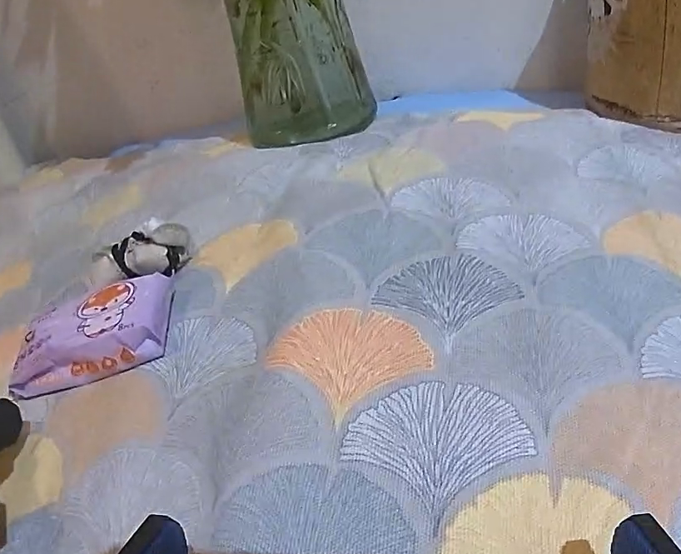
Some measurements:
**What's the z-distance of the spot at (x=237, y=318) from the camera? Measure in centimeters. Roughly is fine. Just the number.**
21

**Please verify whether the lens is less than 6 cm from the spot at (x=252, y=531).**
nope

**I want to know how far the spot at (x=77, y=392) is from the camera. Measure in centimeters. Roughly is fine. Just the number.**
20

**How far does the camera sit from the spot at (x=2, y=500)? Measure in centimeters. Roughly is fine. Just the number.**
16

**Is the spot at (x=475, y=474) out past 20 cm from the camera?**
nope

